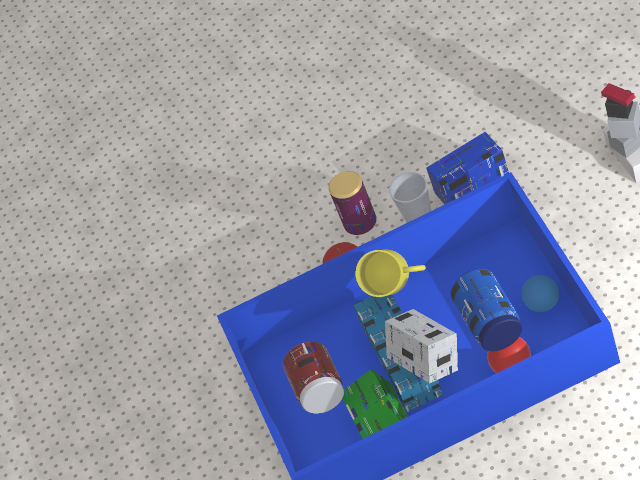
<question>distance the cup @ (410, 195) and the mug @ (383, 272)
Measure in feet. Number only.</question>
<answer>0.8</answer>
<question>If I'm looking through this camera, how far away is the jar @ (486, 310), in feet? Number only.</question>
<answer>10.5</answer>
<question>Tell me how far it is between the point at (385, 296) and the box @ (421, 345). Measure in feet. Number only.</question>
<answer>0.8</answer>
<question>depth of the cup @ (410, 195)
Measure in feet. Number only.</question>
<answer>11.7</answer>
